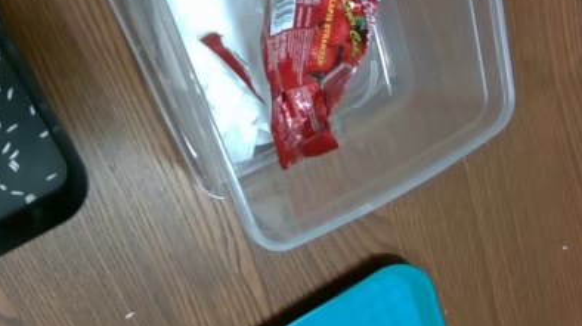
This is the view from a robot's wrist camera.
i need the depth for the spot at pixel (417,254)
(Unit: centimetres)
43.9 cm
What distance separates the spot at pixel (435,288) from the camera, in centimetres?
45.8 cm
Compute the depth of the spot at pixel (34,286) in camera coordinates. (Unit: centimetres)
29.1 cm
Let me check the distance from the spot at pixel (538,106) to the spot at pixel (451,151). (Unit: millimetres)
225 mm
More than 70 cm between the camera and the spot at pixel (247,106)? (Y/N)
N
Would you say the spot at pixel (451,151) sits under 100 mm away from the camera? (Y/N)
N
